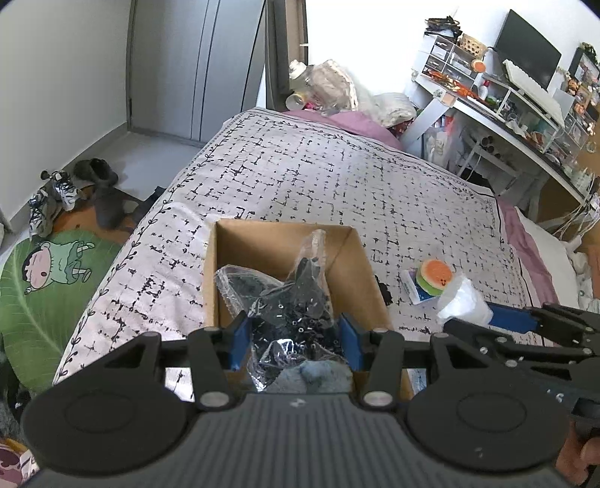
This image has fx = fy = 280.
How do the spot at pixel (234, 72) and the spot at pixel (134, 280) compare, which is closer to the camera?
=> spot at pixel (134, 280)
What distance is there between the spot at pixel (198, 98) and the spot at pixel (341, 187) (inches)? Round it.
=> 42
which is nearer, the spot at pixel (125, 338) or the spot at pixel (341, 187)
=> spot at pixel (125, 338)
Can you measure the spot at pixel (204, 249) to the spot at pixel (149, 369) (inches)? Round it.
=> 12
In this picture, how far from the camera is the spot at pixel (198, 98) (inches)? Round it.
=> 47
